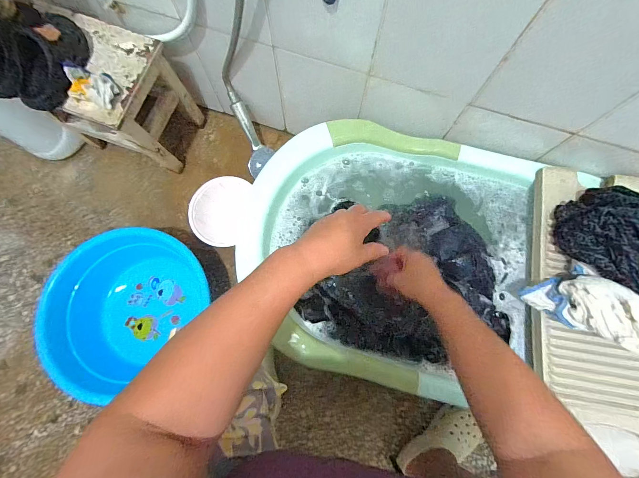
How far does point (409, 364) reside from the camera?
55.2cm

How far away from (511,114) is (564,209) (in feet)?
0.660

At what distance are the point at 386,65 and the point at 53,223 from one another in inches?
37.28

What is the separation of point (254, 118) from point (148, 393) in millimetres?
800

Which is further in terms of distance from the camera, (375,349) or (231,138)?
(231,138)

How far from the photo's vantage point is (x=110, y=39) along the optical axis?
1.987ft

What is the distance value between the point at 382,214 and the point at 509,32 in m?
0.331

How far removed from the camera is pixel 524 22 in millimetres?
399

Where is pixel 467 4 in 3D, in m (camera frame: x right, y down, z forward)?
(0.207, -0.330, 0.410)

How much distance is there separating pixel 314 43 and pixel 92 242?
0.658 meters

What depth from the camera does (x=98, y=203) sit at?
818 mm

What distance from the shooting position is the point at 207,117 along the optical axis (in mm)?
876

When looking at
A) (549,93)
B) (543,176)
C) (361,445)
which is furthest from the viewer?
(361,445)

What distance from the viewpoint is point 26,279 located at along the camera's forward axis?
30.54 inches

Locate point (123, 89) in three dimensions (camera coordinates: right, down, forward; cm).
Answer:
(-39.2, -30.0, 58.2)

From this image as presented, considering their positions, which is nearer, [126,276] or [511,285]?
[511,285]

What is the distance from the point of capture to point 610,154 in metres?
0.551

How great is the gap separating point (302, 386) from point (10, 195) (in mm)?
961

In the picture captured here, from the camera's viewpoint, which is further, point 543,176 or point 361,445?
point 361,445

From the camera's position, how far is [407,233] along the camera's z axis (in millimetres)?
619

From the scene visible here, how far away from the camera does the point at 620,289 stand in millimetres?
451

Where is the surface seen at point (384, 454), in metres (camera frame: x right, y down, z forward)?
(0.156, 0.518, 0.699)

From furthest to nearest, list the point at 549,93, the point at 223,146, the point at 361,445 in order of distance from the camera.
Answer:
the point at 223,146 > the point at 361,445 > the point at 549,93
